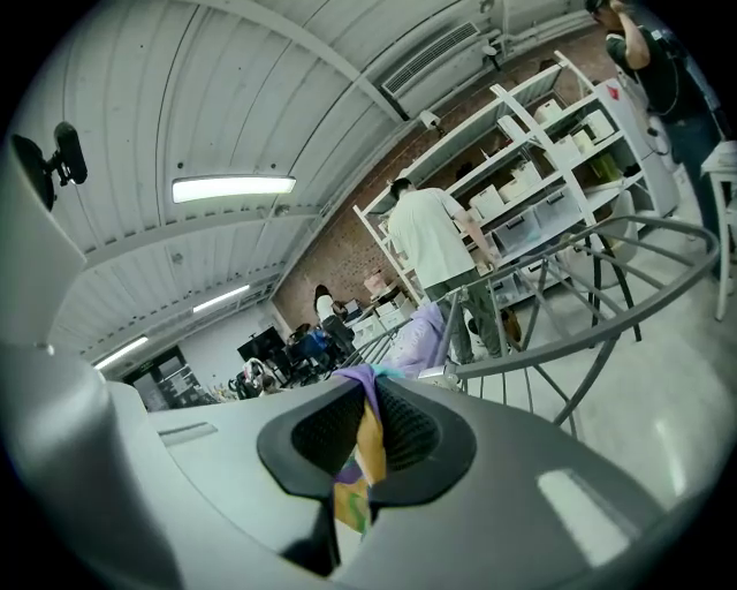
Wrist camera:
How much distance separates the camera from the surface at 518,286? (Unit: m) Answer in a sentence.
The surface at 518,286 lies at roughly 1.381 meters from the camera.
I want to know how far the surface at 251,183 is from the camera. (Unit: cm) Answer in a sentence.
Along the camera's viewing axis, the surface at 251,183 is 126.4 centimeters out.
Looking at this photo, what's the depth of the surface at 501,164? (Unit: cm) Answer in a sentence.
Measured from the camera, the surface at 501,164 is 140.0 centimeters away.
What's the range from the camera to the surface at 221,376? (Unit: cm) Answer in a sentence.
The surface at 221,376 appears at a camera distance of 339.5 centimeters.
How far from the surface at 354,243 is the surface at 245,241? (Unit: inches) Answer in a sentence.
The surface at 354,243 lies at a distance from the surface at 245,241 of about 73.8 inches.
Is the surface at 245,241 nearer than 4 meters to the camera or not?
Yes.
